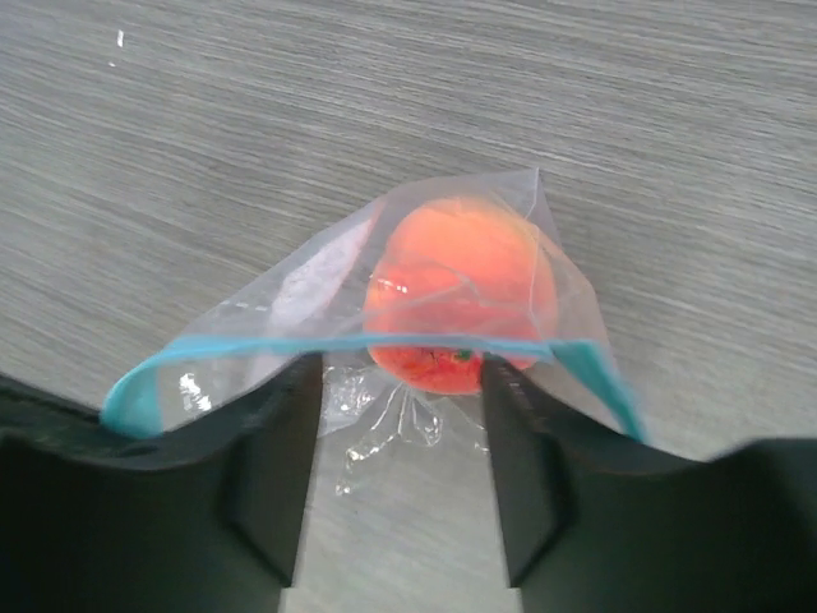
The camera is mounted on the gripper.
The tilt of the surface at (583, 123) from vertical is 90 deg.
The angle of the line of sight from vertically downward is 16 deg.
